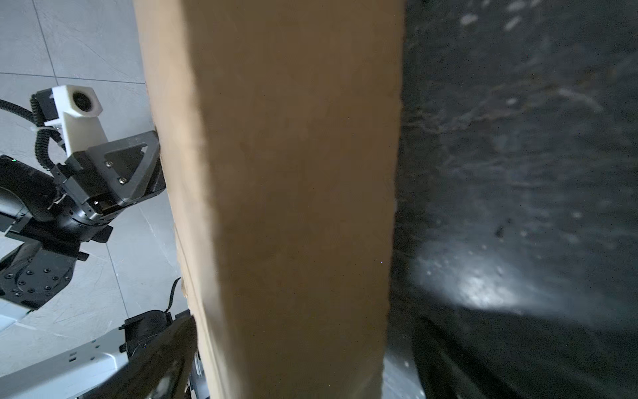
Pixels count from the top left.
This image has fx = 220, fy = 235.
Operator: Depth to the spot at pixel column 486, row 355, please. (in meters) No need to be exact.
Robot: Depth: 0.08 m.
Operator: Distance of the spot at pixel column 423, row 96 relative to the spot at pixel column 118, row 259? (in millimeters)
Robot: My estimate is 818 mm.
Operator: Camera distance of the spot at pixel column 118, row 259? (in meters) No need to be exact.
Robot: Estimated at 0.63 m.
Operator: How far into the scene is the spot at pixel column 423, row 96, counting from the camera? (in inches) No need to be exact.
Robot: The depth is 3 in.
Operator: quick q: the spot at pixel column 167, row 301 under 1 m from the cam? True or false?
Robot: True
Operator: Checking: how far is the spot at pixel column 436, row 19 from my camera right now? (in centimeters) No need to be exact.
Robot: The spot at pixel column 436, row 19 sits about 7 cm away.
